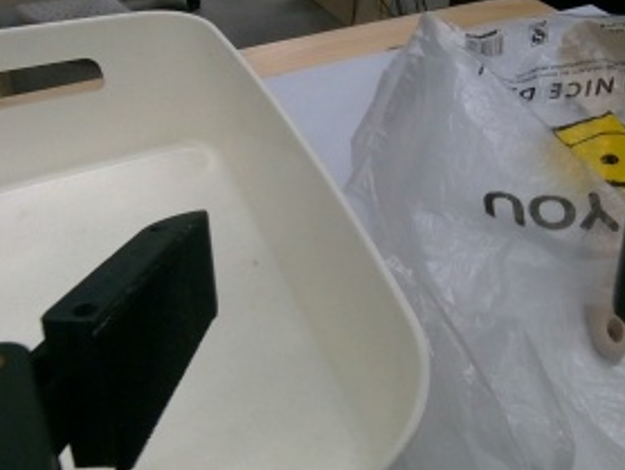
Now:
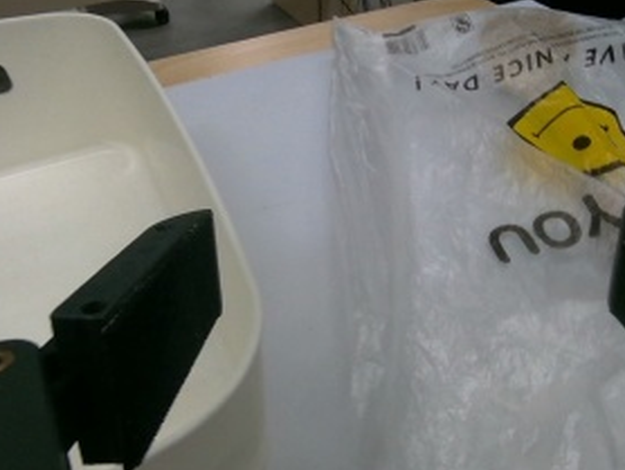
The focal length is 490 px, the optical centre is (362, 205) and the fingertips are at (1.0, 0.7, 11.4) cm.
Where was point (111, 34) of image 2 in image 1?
[209, 34]
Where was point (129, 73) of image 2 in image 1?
[224, 73]
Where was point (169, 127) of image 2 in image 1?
[279, 128]
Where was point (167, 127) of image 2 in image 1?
[274, 128]
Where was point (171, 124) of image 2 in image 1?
[283, 126]
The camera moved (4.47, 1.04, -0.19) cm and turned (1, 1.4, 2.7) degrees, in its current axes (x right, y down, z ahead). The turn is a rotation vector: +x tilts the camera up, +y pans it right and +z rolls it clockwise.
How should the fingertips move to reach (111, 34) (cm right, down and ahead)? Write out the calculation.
Same point in image 1: (209, 34)
Lens distortion: small
Without the rotation = (209, 34) rotated by (-1, -1.4, -2.7) degrees = (189, 50)
Shift in x = 189 - 111 = 78 px
Pixels from centre = 189 - 362 = -173 px
Depth = (focal length * move right - pixels from centre * move ahead) / shift = (490 * 4.47 - (-173) * (-0.19)) / 78 = (2190.3 - 32.87) / 78 = 2157.43 / 78 = 27.7 cm
Right of the camera ≈ -14.4 cm
Down from the camera ≈ -9.7 cm
From the fingertips = (right, down, depth) - fingertips = (-14.4, -9.7, 27.7) - (1.0, 0.7, 11.4) = (-15.4, -10.4, 16.3) cm
If I closed now, would that point be between the fingertips? no
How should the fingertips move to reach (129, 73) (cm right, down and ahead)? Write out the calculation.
Same point in image 1: (224, 73)
Lens distortion: small
Without the rotation = (224, 73) rotated by (-1, -1.4, -2.7) degrees = (206, 88)
Shift in x = 206 - 129 = 77 px
Pixels from centre = 206 - 362 = -156 px
Depth = (focal length * move right - pixels from centre * move ahead) / shift = (490 * 4.47 - (-156) * (-0.19)) / 77 = (2190.3 - 29.64) / 77 = 2160.66 / 77 = 28.1 cm
Right of the camera = (x - centre x) * depth / focal length = (129 - 362) * 28.1 / 490 = -13.4 cm
Down from the camera = (y - centre y) * depth / focal length = (73 - 205) * 28.1 / 490 = -7.6 cm
From the fingertips = (right, down, depth) - fingertips = (-13.4, -7.6, 28.1) - (1.0, 0.7, 11.4) = (-14.4, -8.3, 16.7) cm
If I closed now, would that point be between the fingertips? no
